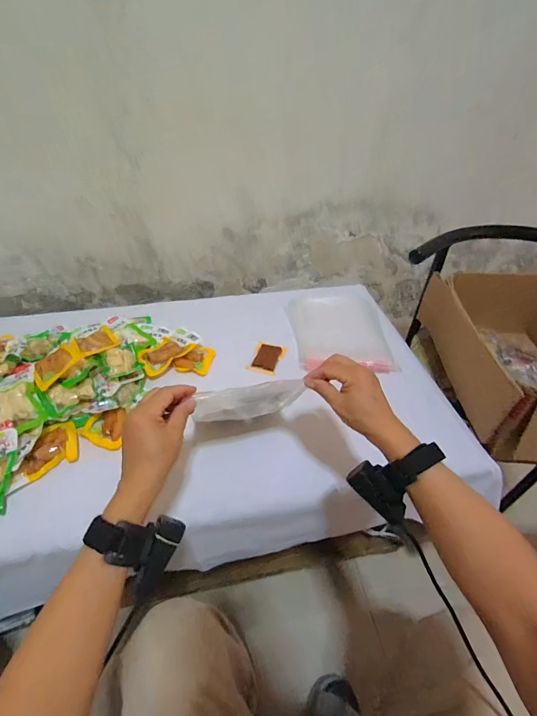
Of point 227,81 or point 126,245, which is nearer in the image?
point 227,81

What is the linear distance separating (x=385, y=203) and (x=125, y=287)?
2.578 feet

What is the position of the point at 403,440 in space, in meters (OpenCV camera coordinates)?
(0.154, 0.094, 0.391)

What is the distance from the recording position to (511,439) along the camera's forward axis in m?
0.560

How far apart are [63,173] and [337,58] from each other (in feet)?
2.237

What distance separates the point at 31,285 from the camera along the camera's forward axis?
3.183 ft

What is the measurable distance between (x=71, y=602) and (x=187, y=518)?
20.9 cm

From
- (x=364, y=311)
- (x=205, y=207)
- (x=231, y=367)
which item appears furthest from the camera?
(x=205, y=207)

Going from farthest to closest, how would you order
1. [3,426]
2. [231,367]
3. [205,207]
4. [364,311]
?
1. [205,207]
2. [364,311]
3. [231,367]
4. [3,426]

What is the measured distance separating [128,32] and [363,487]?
0.912 m

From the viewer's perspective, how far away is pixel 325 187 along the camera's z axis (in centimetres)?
92.7

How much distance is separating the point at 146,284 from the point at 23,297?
1.120 ft

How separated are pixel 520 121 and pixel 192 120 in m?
0.847

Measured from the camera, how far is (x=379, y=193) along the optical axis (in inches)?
37.09

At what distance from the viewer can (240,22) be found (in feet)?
2.254

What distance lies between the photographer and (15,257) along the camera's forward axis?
92.7cm

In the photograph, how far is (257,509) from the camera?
52.7cm

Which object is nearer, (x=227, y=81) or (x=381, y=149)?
(x=227, y=81)

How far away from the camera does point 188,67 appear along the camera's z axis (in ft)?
2.393

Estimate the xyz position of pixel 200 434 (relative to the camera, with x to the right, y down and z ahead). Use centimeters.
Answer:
(-12.4, 13.8, 62.4)

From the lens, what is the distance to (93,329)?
747 millimetres

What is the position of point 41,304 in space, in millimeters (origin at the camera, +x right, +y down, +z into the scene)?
(-663, -155, 1007)

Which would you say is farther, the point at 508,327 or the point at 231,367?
the point at 508,327
